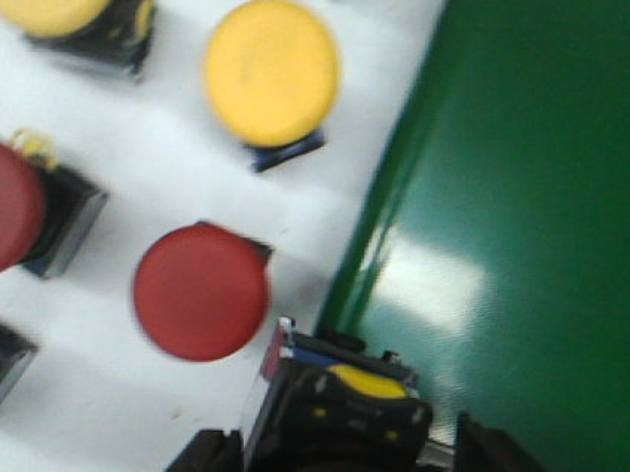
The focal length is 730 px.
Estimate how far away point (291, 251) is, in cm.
27.7
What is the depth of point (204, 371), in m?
0.28
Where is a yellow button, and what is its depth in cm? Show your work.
Pixel: (271, 54)
Opposite edges: (205, 71), (338, 71)
Size in the image = 338 - 205 = 133 px
True size ≈ 3.6 cm
Distance from the camera = focal length * true size / size in the image = 730 * 3.6 / 133 = 19.8 cm
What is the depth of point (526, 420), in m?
0.22
